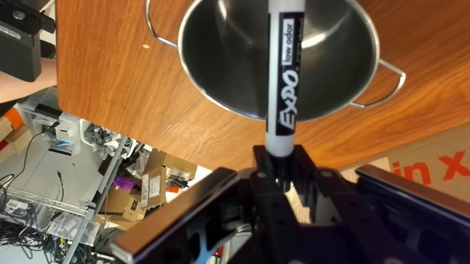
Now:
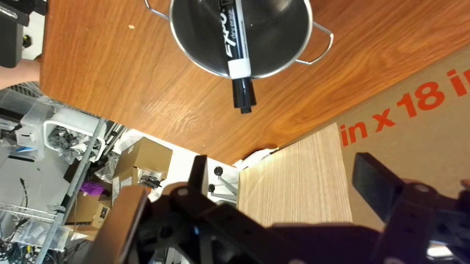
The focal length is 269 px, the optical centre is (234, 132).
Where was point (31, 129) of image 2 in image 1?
[69, 125]
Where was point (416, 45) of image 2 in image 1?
out of view
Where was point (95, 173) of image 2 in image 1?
[127, 168]
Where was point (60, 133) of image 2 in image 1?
[95, 129]
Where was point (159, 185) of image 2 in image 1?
[186, 185]
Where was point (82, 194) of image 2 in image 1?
[114, 187]
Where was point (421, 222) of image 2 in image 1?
on the gripper
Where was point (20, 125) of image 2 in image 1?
[58, 122]
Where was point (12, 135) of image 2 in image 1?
[52, 129]
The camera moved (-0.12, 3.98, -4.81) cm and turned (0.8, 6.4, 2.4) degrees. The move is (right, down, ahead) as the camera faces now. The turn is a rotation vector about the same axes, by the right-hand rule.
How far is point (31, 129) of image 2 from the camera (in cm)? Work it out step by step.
Same point in image 1: (69, 125)
Lens distortion: small
Without the rotation = (69, 125) rotated by (-0.8, -6.4, -2.4) degrees = (24, 136)
Shift in x = 24 - 31 = -7 px, too small to triangulate
Depth by eye ≈ 136.1 cm
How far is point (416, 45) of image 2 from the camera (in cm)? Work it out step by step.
Same point in image 1: out of view, so can't triangulate
Depth by eye ≈ 26.2 cm
